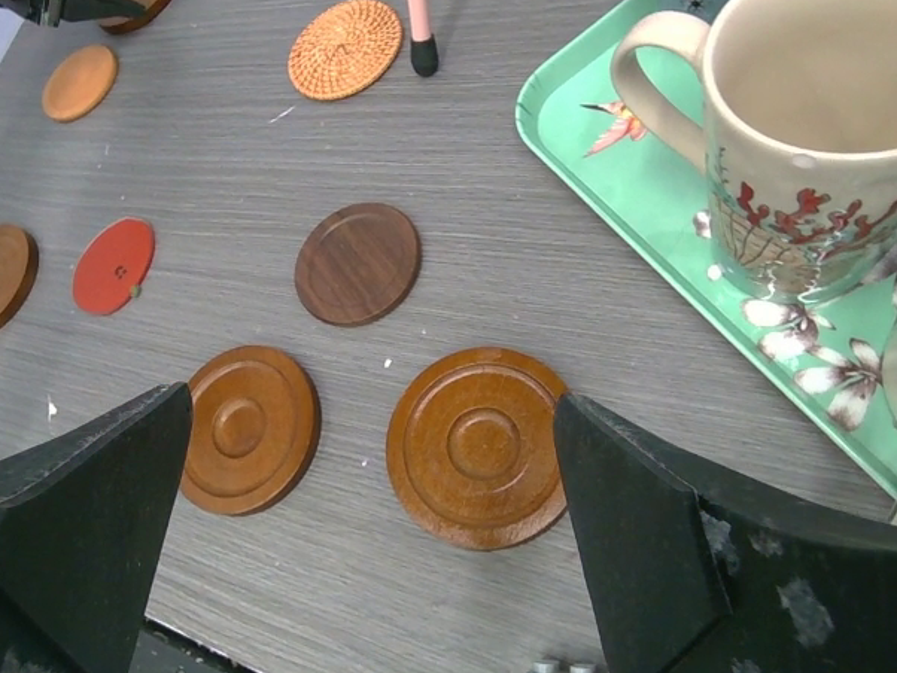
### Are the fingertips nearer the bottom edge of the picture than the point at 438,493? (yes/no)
No.

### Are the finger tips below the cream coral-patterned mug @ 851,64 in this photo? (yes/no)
Yes.

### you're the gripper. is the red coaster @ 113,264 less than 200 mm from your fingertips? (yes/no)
No.

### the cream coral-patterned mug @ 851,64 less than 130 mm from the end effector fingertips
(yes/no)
No.

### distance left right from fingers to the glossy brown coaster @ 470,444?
52 mm to the right.

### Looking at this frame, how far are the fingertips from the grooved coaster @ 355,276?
Around 279 mm.

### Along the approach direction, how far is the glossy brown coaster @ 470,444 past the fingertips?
Around 96 mm.

